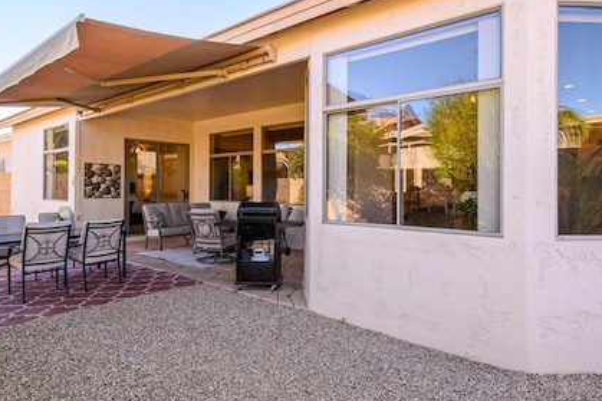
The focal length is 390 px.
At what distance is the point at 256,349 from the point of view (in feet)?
11.9

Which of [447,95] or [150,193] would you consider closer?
[447,95]

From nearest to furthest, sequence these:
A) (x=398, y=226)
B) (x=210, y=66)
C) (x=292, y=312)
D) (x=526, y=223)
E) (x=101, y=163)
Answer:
(x=526, y=223) → (x=398, y=226) → (x=292, y=312) → (x=210, y=66) → (x=101, y=163)

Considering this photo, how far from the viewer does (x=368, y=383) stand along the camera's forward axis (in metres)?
3.05

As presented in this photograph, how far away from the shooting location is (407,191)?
3907mm

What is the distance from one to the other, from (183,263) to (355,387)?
498cm

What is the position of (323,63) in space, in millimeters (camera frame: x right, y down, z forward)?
(264, -1590, 4432)

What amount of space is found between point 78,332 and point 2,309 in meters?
1.47

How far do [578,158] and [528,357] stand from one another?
1652mm

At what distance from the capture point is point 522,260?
3.13m

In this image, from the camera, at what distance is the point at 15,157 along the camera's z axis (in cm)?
1270

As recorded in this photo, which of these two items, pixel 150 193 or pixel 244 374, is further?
pixel 150 193

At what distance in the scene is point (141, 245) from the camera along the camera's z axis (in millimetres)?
9677

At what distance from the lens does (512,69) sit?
311 centimetres

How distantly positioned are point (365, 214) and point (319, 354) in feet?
4.84

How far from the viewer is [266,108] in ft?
31.1

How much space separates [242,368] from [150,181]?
8.77 m

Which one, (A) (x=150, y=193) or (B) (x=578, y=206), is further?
(A) (x=150, y=193)

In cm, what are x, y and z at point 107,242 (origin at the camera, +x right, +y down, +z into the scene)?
(-277, 57, 570)

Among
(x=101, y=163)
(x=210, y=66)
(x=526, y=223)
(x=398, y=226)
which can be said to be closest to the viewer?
(x=526, y=223)

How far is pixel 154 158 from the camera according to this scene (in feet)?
36.1

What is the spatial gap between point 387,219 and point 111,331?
9.86 ft

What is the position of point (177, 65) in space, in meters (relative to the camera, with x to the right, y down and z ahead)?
(-1.87, -2.06, 5.82)
